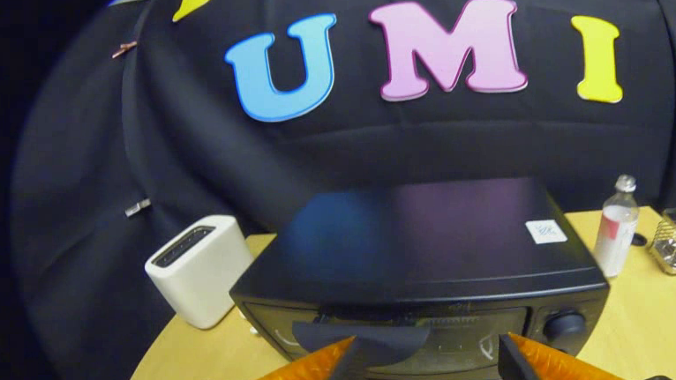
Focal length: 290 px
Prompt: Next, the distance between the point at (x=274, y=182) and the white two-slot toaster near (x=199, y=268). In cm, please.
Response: approx. 40.4cm

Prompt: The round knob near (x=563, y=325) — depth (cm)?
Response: approx. 14.1cm

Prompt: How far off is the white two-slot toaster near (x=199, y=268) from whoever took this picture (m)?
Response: approx. 0.452m

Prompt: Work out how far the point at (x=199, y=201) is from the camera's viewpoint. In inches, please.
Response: approx. 33.7in

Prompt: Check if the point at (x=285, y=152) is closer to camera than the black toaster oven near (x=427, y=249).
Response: no

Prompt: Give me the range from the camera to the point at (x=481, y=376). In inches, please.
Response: approx. 8.2in

